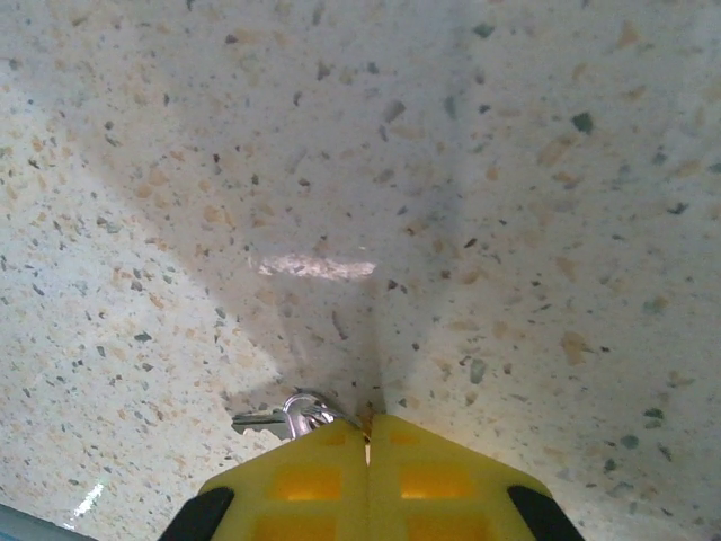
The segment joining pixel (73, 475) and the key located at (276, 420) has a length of 9.9 cm.
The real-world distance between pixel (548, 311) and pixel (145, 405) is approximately 10.5 cm.
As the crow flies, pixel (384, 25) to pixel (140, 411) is 11.4 cm.
